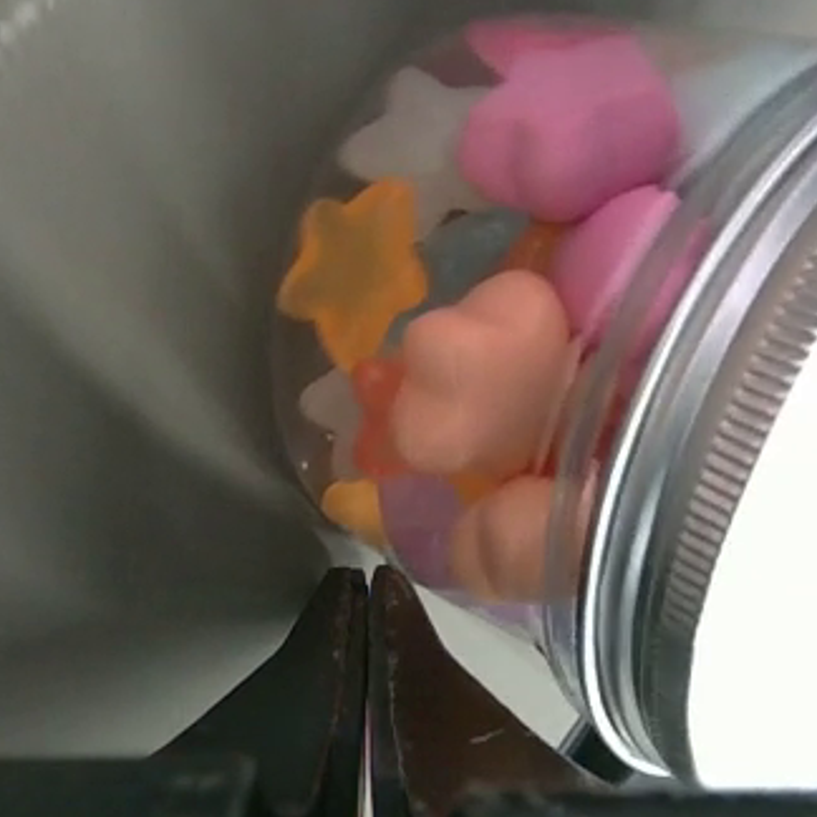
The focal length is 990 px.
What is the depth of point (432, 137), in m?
0.112
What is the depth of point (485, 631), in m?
0.184
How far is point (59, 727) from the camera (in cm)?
12.5
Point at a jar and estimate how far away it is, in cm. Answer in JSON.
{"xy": [669, 326], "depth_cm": 8.6}
